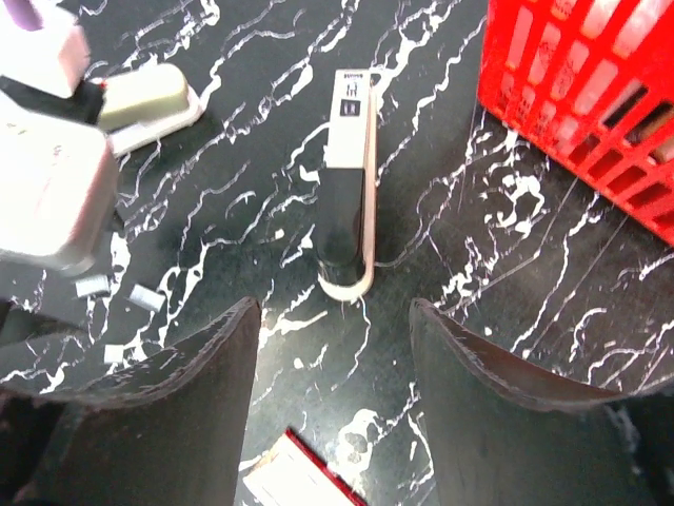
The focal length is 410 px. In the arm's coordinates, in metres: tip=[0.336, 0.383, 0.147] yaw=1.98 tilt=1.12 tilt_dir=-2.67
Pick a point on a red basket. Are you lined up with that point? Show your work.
Red basket: at (579, 78)
Going straight down, the gripper lands at: (364, 334)
Offset right in the image: about 0.113 m
Offset up in the image: about 0.112 m
Image right, in the arm's axes = (cos(yaw), sin(yaw)) = (cos(1.98), sin(1.98)) = (-0.398, 0.917)
Image up, in the arm's axes = (-sin(yaw), cos(yaw)) = (-0.917, -0.398)
Move = offset right * image right + offset up * image up = 0.113 * (-0.398, 0.917) + 0.112 * (-0.917, -0.398) = (-0.148, 0.059) m
Goal = tip + move = (0.336, 0.383) + (-0.148, 0.059) = (0.188, 0.442) m
Length of the move = sqrt((-0.148)^2 + 0.059^2) = 0.159 m
Lined up (within 0.02 m)? 0.159 >= 0.02, so no
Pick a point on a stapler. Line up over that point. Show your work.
Stapler: at (348, 189)
Going straight down, the gripper lands at: (364, 334)
Offset right in the image: about -0.003 m
Offset up in the image: about 0.078 m
Image right, in the arm's axes = (cos(yaw), sin(yaw)) = (cos(1.98), sin(1.98)) = (-0.398, 0.917)
Image up, in the arm's axes = (-sin(yaw), cos(yaw)) = (-0.917, -0.398)
Move = offset right * image right + offset up * image up = -0.003 * (-0.398, 0.917) + 0.078 * (-0.917, -0.398) = (-0.070, -0.034) m
Goal = tip + move = (0.336, 0.383) + (-0.070, -0.034) = (0.266, 0.349) m
Length of the move = sqrt((-0.070)^2 + (-0.034)^2) = 0.078 m
Lined up before moving (within 0.02 m)? 0.078 >= 0.02, so no
